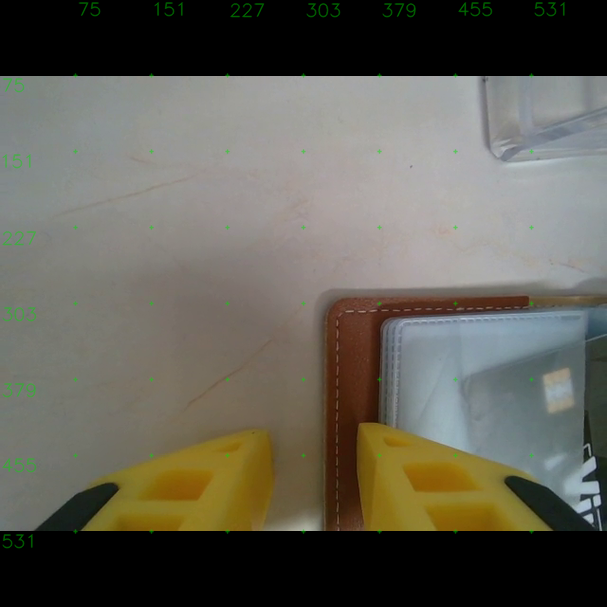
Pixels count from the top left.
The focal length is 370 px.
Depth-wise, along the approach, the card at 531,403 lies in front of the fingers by 1 cm.
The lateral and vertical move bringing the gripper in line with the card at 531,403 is 6 cm to the right and 0 cm up.
